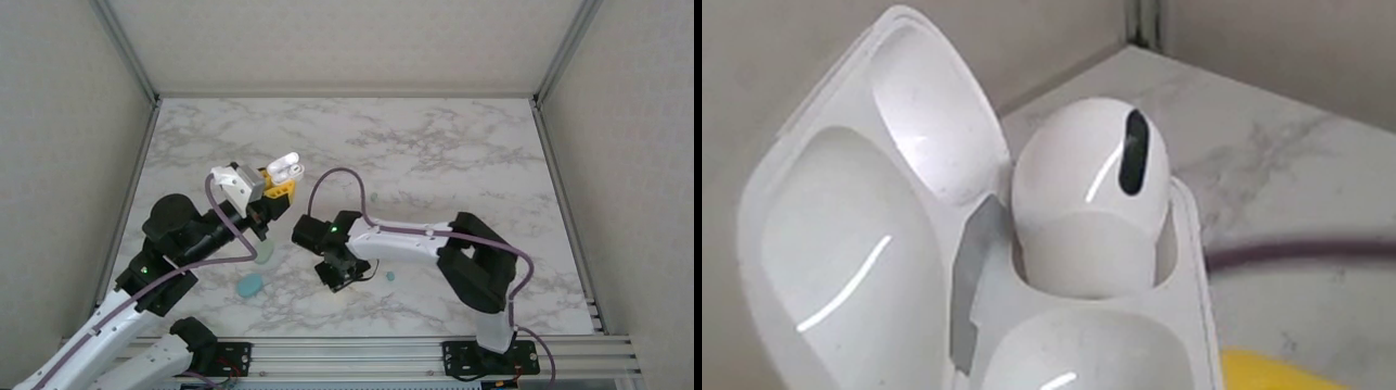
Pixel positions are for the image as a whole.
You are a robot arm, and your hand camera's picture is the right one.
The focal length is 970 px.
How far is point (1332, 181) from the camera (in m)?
0.757
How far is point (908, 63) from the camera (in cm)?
9.3
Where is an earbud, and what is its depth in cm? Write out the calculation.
Location: (1092, 188)
Edge pixels: (1009, 197), (1169, 197)
Size in the image = 1169 - 1009 = 160 px
Physical size ≈ 1.5 cm
Distance from the camera = focal length * physical size / size in the image = 970 * 1.5 / 160 = 9.1 cm
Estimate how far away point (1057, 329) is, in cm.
7.8
